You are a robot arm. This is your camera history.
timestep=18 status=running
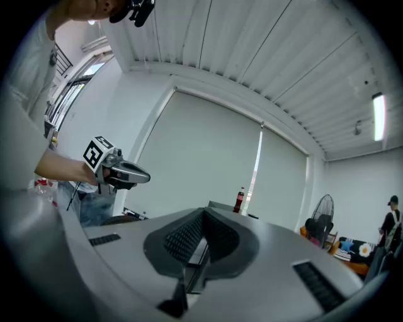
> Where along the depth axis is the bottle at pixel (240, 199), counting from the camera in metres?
0.87
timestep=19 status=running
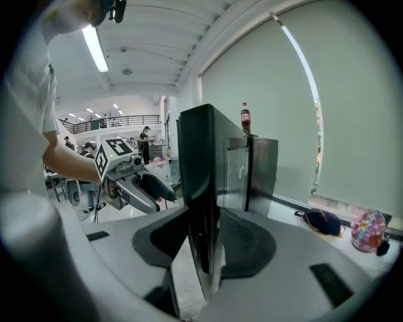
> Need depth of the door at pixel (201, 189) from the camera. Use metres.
0.09
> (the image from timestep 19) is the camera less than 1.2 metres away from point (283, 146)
yes
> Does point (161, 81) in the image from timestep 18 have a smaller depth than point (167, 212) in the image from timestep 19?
no
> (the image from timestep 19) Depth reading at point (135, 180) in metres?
0.17
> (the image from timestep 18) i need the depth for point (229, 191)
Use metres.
1.35
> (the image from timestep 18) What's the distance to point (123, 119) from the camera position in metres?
1.03
